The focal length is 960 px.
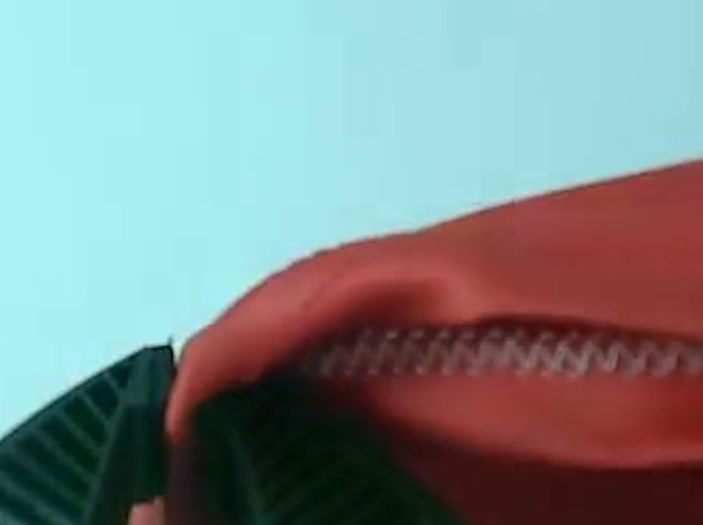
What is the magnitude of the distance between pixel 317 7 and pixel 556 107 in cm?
12.9

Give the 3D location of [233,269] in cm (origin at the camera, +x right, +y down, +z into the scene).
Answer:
(-6.2, 0.4, 50.6)

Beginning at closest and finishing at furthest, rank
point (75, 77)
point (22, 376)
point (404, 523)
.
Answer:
point (404, 523)
point (75, 77)
point (22, 376)

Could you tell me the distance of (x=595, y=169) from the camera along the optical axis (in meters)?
0.51

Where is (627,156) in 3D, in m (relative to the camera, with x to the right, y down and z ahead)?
(0.139, -0.054, 0.509)

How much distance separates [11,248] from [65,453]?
41.8 centimetres

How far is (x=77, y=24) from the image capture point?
456 millimetres

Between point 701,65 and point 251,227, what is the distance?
23.4 cm

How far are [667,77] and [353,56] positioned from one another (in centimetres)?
15.3

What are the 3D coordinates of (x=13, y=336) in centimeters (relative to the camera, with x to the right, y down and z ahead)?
(-18.4, 4.1, 51.4)

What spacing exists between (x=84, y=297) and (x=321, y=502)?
0.43m

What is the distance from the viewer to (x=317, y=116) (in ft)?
1.58

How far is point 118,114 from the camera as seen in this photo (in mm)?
472

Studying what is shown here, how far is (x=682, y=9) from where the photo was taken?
0.48 metres

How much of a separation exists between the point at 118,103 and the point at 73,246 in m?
0.08

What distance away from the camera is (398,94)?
0.48 meters

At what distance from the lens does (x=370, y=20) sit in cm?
47.0

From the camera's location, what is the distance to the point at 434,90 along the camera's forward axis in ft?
1.58

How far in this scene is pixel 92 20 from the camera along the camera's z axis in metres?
0.46

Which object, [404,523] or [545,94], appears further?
[545,94]

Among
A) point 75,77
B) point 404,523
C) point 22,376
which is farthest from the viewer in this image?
point 22,376

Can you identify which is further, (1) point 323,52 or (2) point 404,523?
(1) point 323,52
